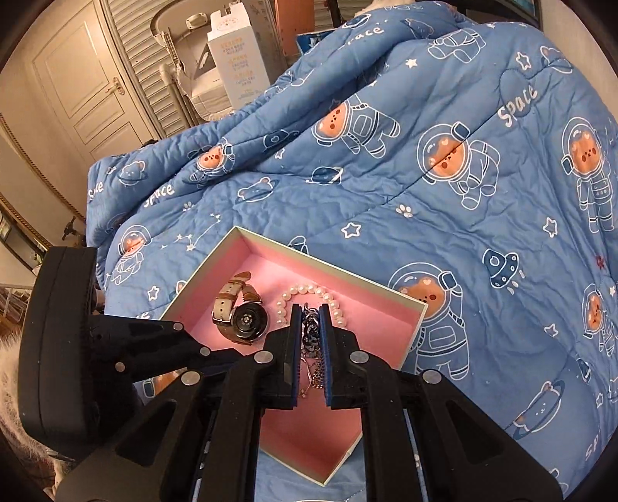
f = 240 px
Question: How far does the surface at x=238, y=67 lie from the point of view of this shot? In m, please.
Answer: 0.428 m

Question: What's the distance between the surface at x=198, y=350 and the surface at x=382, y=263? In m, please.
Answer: 0.186 m

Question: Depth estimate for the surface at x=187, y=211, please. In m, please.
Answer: 0.341 m

